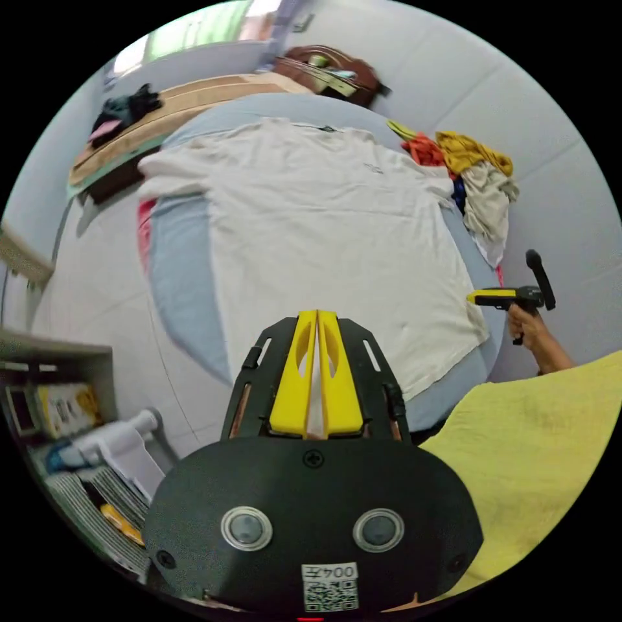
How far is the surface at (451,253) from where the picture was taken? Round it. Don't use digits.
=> Twenty-two inches
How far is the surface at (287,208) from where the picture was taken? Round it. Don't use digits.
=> Fifteen inches
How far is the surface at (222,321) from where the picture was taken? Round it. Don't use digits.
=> Twelve inches
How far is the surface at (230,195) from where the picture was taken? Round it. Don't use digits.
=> Fourteen inches
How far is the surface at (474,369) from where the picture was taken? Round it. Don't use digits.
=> Nineteen inches
